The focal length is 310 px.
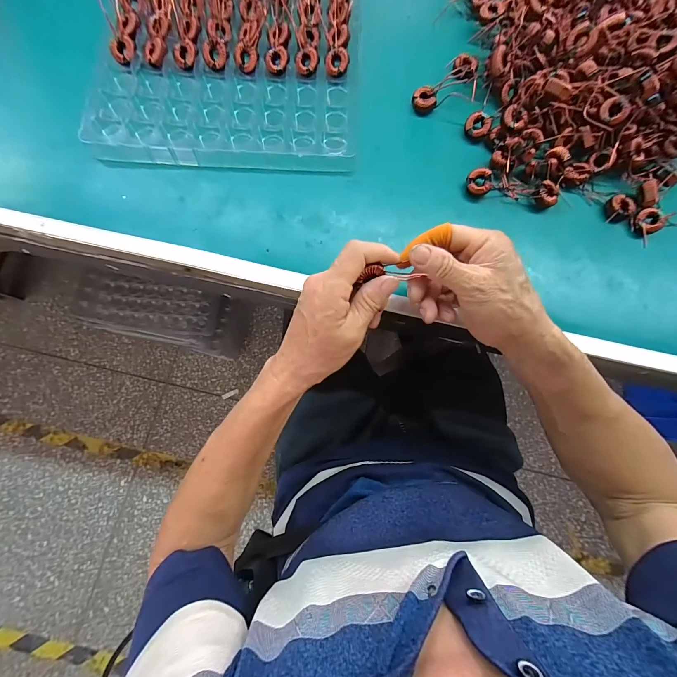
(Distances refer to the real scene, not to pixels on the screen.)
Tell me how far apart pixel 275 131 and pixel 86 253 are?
0.781ft

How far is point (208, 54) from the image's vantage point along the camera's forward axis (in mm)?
346

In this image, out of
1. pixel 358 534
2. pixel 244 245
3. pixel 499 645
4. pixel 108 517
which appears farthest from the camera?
pixel 108 517

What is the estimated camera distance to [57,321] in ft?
3.309

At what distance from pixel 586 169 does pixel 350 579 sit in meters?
0.450

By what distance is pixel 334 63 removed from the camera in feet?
1.151

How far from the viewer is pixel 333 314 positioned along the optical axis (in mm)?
231

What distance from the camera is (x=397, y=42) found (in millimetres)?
371

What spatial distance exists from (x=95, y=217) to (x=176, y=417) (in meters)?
0.789

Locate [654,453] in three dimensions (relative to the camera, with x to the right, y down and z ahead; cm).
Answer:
(27.7, 10.1, 27.4)

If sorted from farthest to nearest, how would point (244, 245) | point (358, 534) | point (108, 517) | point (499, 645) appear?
point (108, 517) > point (244, 245) > point (358, 534) > point (499, 645)

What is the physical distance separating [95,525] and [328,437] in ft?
3.102

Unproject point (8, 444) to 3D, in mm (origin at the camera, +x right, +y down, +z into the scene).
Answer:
(-989, 318, 936)

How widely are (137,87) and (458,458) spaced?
591 mm

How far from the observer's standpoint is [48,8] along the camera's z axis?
0.370 meters

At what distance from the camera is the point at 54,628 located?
85.6cm

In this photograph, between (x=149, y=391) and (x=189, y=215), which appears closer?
(x=189, y=215)

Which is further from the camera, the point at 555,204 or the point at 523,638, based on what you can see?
the point at 555,204

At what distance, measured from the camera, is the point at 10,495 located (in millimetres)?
908

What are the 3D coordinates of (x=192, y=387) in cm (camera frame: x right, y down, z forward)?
(-46.4, 15.6, 99.6)

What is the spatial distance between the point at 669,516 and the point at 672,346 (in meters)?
0.174

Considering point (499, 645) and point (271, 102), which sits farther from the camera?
point (271, 102)

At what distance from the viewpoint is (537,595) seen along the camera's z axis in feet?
0.654
